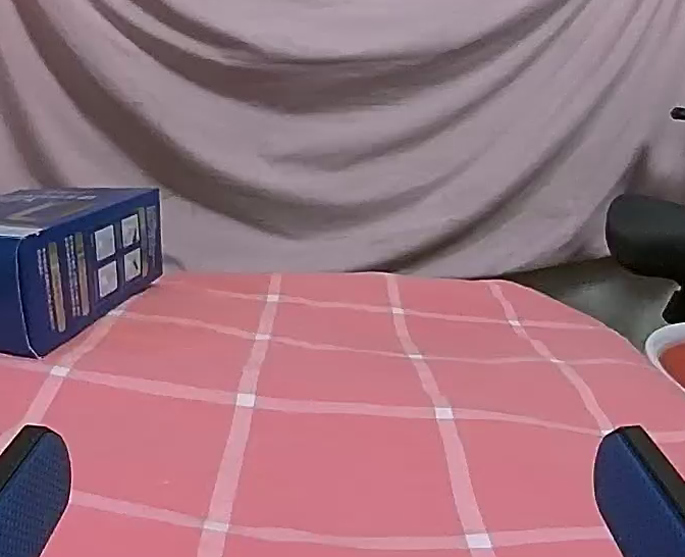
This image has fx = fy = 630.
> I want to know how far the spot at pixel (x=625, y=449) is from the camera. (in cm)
10.5 centimeters.
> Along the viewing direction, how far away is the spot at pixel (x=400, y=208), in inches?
50.3 inches.
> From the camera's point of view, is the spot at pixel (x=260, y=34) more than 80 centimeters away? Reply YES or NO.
YES.
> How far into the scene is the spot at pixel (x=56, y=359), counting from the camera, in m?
0.338 meters.
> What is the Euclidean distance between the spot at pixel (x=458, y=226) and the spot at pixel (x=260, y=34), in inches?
22.1 inches.
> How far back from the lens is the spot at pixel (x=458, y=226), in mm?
1294 millimeters.
